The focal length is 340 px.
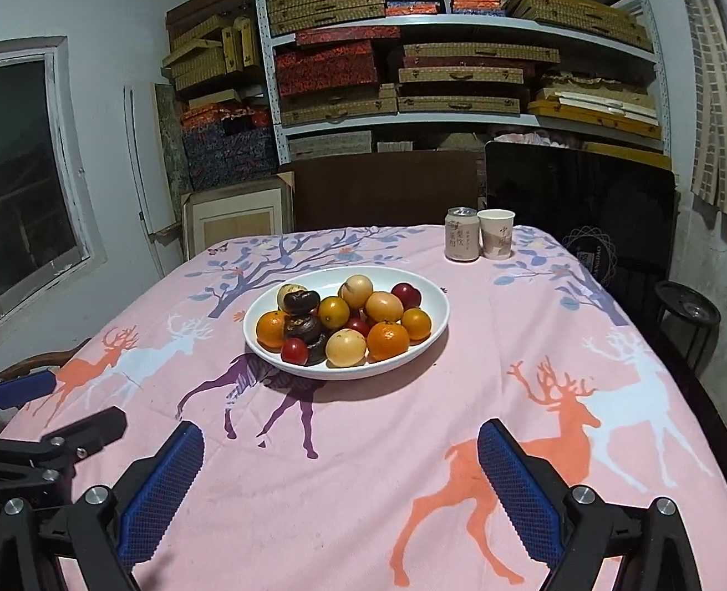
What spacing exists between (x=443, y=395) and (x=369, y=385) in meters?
0.08

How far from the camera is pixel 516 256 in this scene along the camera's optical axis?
61.0cm

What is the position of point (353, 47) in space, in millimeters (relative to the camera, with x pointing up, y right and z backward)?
(1027, -21, -1137)

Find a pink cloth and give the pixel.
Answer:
(339,504)

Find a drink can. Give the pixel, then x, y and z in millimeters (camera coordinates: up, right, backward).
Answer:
(462,235), at (110, 177, -590)

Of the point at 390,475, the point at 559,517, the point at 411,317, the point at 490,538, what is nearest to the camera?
the point at 559,517

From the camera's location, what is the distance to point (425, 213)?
4.812 feet

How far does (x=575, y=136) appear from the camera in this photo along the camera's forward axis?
4.090 feet

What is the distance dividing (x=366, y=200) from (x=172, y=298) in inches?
42.72

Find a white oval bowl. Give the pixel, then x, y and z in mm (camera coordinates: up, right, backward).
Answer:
(436,295), at (1, 96, -442)

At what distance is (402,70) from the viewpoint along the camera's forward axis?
4.022 ft

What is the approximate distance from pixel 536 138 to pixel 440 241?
1.01 meters

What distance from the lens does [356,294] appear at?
39.4cm

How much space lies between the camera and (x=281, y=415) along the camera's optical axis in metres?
0.31

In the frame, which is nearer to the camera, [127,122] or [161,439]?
[161,439]

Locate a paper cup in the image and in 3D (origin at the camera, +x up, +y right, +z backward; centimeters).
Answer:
(497, 233), at (11.5, 24.4, -58.6)

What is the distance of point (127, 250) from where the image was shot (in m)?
1.35

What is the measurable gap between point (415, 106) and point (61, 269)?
1.69 meters

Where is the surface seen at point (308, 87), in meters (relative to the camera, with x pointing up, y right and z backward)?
(0.893, -0.216, -1.255)

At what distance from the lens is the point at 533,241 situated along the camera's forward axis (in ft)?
2.20

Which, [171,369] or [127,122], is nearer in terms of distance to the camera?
[171,369]
